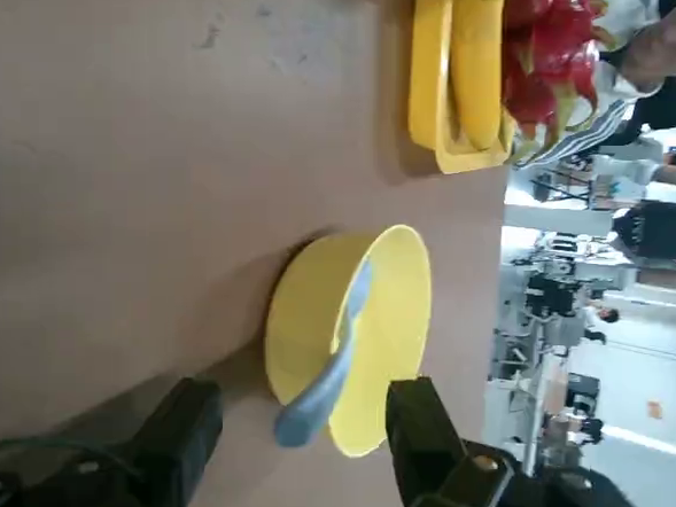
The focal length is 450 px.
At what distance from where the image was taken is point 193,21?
155mm

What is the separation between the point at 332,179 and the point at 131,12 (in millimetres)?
132

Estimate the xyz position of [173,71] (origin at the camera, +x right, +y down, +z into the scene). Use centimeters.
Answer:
(-5.7, -6.3, 15.2)

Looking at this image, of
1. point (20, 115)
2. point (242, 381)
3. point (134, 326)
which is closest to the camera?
point (20, 115)

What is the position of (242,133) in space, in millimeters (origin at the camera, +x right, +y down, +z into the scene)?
(-40, -50, 184)

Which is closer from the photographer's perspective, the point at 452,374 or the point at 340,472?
the point at 340,472

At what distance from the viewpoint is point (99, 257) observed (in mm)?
139

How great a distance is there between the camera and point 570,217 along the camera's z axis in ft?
6.722

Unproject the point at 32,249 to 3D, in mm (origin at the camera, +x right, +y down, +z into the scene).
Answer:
(-85, -1, 122)

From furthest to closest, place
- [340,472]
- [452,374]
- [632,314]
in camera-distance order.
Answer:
[632,314] → [452,374] → [340,472]

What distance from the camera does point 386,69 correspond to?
285 mm

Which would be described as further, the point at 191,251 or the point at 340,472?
the point at 340,472

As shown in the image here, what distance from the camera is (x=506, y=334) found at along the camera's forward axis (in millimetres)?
5265

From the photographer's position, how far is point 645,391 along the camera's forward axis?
5310mm

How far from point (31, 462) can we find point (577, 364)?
6.632 m

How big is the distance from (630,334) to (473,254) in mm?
6784

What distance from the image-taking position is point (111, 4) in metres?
0.130

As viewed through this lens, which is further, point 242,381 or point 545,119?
point 545,119

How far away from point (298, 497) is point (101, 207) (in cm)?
21.4

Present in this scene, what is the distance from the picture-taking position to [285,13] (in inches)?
7.69

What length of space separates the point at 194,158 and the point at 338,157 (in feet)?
0.338

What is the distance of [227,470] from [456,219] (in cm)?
34.2

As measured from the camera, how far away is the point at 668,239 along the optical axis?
1.812 meters
